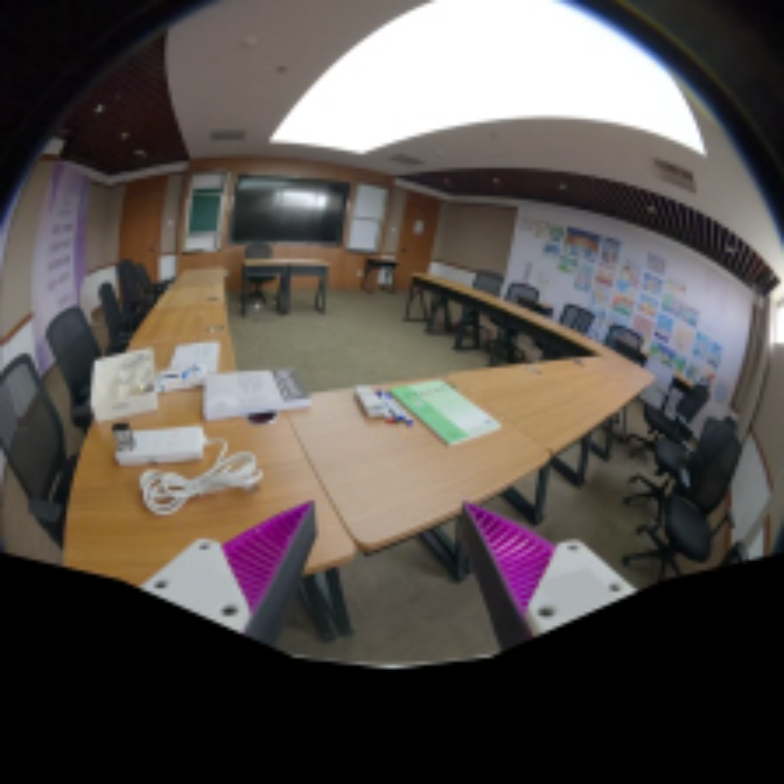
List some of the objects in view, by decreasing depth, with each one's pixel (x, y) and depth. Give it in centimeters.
1. wooden door: [421, 211], 620.8 cm
2. large black display screen: [306, 211], 488.0 cm
3. black office chair: [488, 281], 456.0 cm
4. black office chair: [260, 250], 418.9 cm
5. black office chair: [505, 344], 347.6 cm
6. black office chair: [575, 316], 328.9 cm
7. black office chair: [152, 292], 202.6 cm
8. green book: [442, 407], 88.3 cm
9. white book: [229, 397], 71.1 cm
10. white power strip: [176, 442], 51.8 cm

